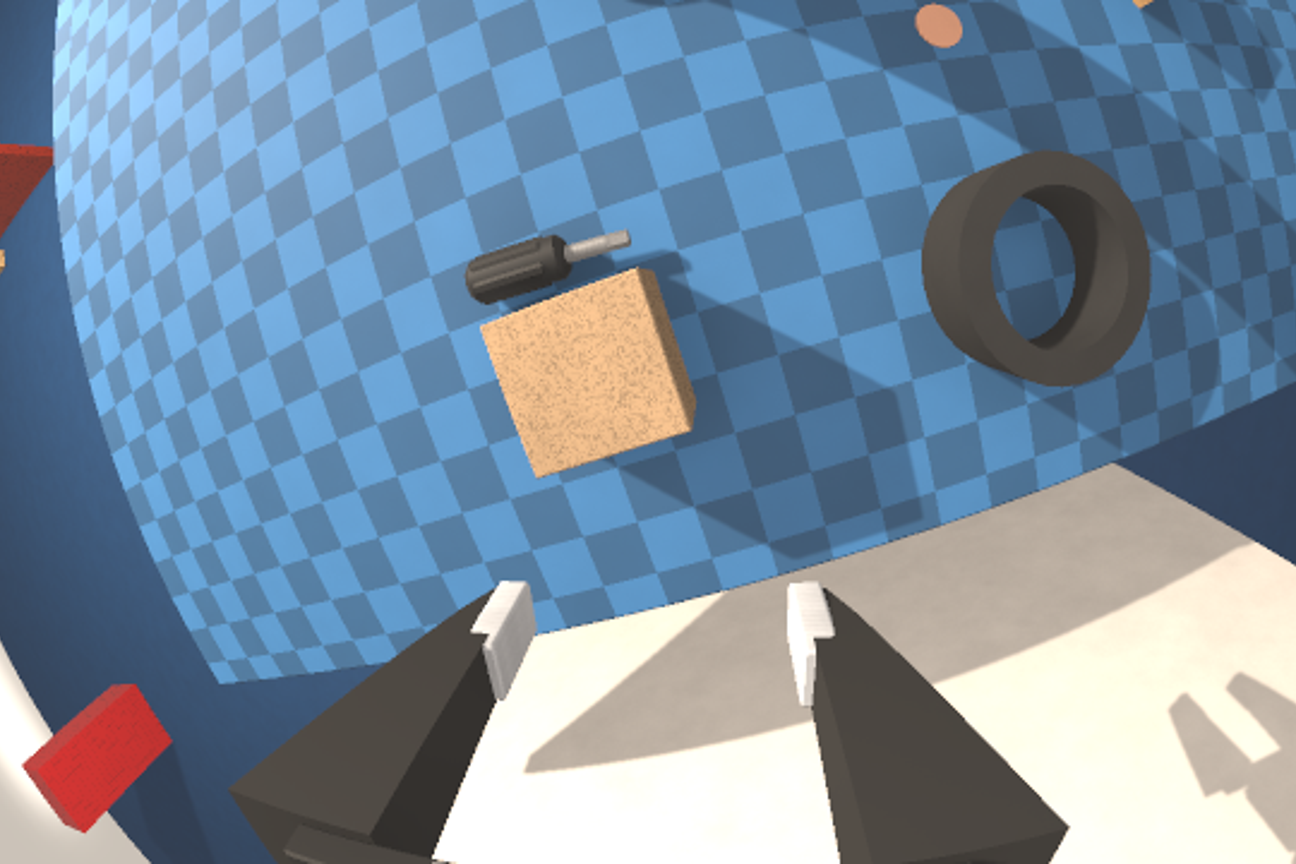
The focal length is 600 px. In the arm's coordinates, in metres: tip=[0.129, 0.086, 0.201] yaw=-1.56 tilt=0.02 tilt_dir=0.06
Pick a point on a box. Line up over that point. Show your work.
Box: pixel (591, 373)
Going straight down, the gripper lands at: (689, 427)
Gap right in the picture ≈ -0.035 m
Gap up in the picture ≈ 0.036 m
Picture right, in the arm's axes = (cos(yaw), sin(yaw)) = (cos(-1.56), sin(-1.56)) = (0.011, -1.000)
Picture up, in the arm's axes = (-sin(yaw), cos(yaw)) = (1.000, 0.011)
Move = gap right * picture right + gap up * picture up = -0.035 * (0.011, -1.000) + 0.036 * (1.000, 0.011) = (0.036, 0.035) m
Goal = tip + move = (0.129, 0.086) + (0.036, 0.035) = (0.165, 0.121) m
Length of the move = sqrt(0.036^2 + 0.035^2) = 0.050 m
Lined up before the move (within 0.02 m)? 0.050 >= 0.02, so no
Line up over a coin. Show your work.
Coin: pixel (939, 25)
Going straight down, the gripper lands at: (689, 427)
Gap right in the picture ≈ 0.128 m
Gap up in the picture ≈ 0.210 m
Picture right, in the arm's axes = (cos(yaw), sin(yaw)) = (cos(-1.56), sin(-1.56)) = (0.011, -1.000)
Picture up, in the arm's axes = (-sin(yaw), cos(yaw)) = (1.000, 0.011)
Move = gap right * picture right + gap up * picture up = 0.128 * (0.011, -1.000) + 0.210 * (1.000, 0.011) = (0.211, -0.126) m
Goal = tip + move = (0.129, 0.086) + (0.211, -0.126) = (0.340, -0.040) m
Length of the move = sqrt(0.211^2 + (-0.126)^2) = 0.246 m
Lined up before the move (within 0.02 m)? 0.246 >= 0.02, so no
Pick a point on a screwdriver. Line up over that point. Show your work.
Screwdriver: pixel (534, 265)
Going straight down, the gripper lands at: (689, 427)
Gap right in the picture ≈ -0.067 m
Gap up in the picture ≈ 0.081 m
Picture right, in the arm's axes = (cos(yaw), sin(yaw)) = (cos(-1.56), sin(-1.56)) = (0.011, -1.000)
Picture up, in the arm's axes = (-sin(yaw), cos(yaw)) = (1.000, 0.011)
Move = gap right * picture right + gap up * picture up = -0.067 * (0.011, -1.000) + 0.081 * (1.000, 0.011) = (0.080, 0.068) m
Goal = tip + move = (0.129, 0.086) + (0.080, 0.068) = (0.209, 0.154) m
Length of the move = sqrt(0.080^2 + 0.068^2) = 0.105 m
Lined up before the move (within 0.02 m)? 0.105 >= 0.02, so no
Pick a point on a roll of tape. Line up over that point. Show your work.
Roll of tape: pixel (1095, 255)
Going straight down, the gripper lands at: (689, 427)
Gap right in the picture ≈ 0.205 m
Gap up in the picture ≈ 0.093 m
Picture right, in the arm's axes = (cos(yaw), sin(yaw)) = (cos(-1.56), sin(-1.56)) = (0.011, -1.000)
Picture up, in the arm's axes = (-sin(yaw), cos(yaw)) = (1.000, 0.011)
Move = gap right * picture right + gap up * picture up = 0.205 * (0.011, -1.000) + 0.093 * (1.000, 0.011) = (0.095, -0.204) m
Goal = tip + move = (0.129, 0.086) + (0.095, -0.204) = (0.224, -0.118) m
Length of the move = sqrt(0.095^2 + (-0.204)^2) = 0.225 m
Lined up before the move (within 0.02 m)? 0.225 >= 0.02, so no
